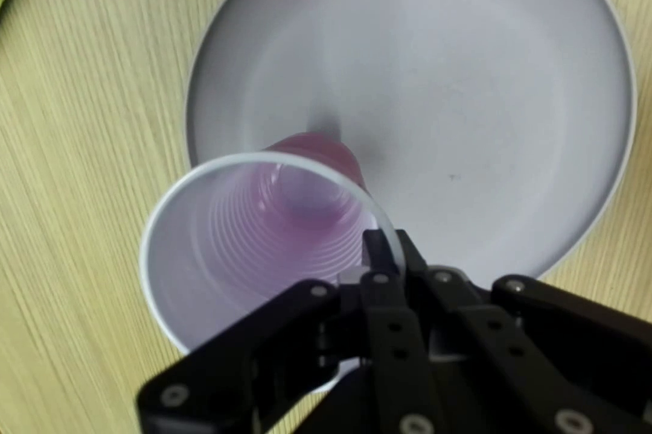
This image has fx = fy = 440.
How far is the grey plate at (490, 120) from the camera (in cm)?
26.8
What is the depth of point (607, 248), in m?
0.296
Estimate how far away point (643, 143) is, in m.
0.265
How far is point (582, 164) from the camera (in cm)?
26.7
